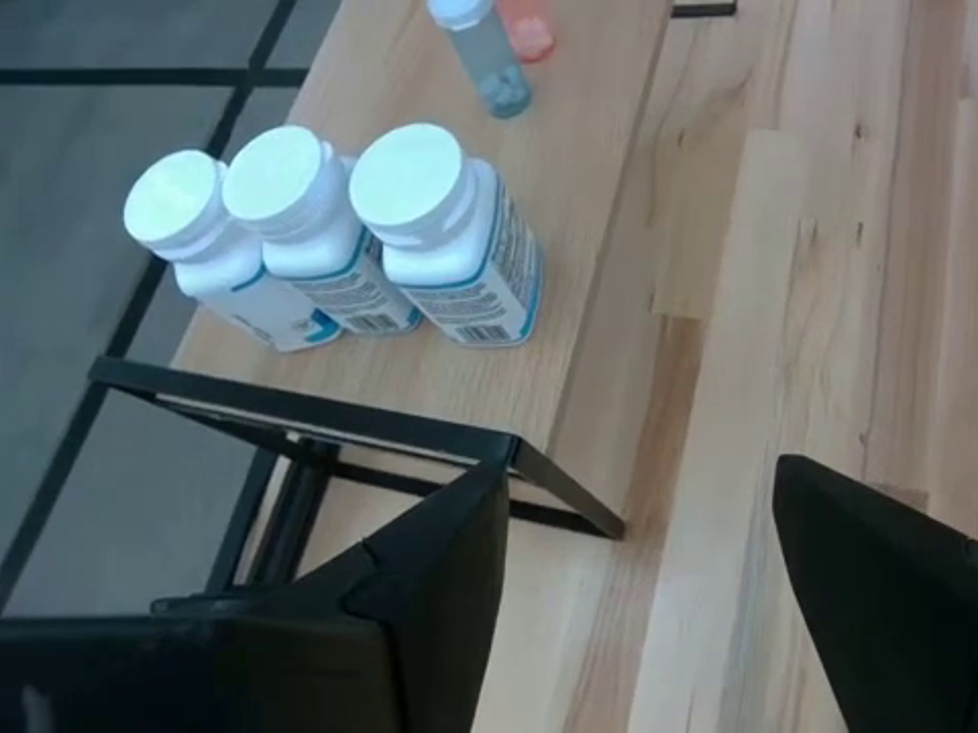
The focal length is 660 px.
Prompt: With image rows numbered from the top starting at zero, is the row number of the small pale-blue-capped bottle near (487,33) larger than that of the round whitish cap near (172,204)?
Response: no

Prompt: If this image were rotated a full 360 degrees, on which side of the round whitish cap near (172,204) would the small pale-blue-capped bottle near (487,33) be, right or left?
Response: right

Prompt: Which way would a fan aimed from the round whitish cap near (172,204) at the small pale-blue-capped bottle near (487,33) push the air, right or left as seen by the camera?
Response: right

